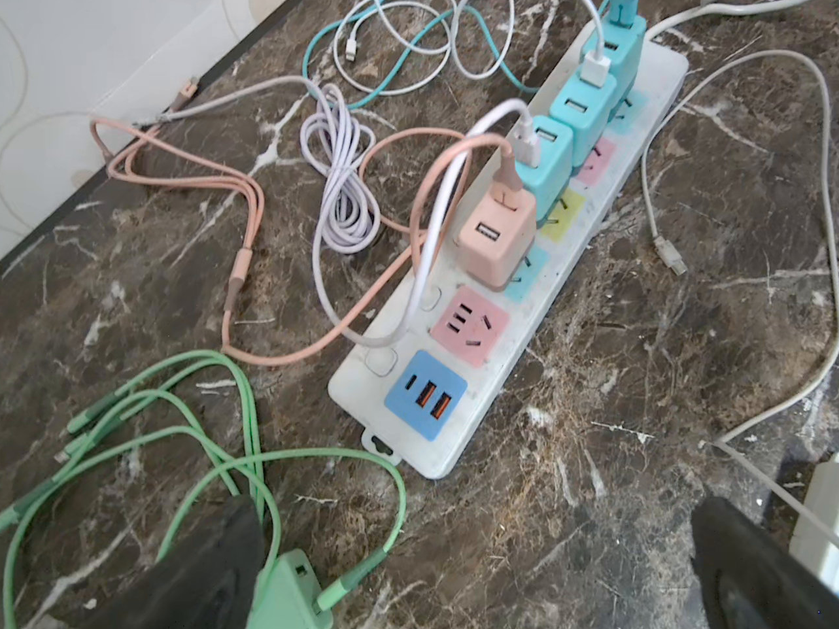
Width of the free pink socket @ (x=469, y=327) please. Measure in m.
0.034 metres.

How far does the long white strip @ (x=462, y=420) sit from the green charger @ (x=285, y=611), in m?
0.117 metres.

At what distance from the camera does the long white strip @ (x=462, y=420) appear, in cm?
22.9 centimetres.

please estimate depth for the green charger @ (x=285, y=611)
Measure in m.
0.210 metres.

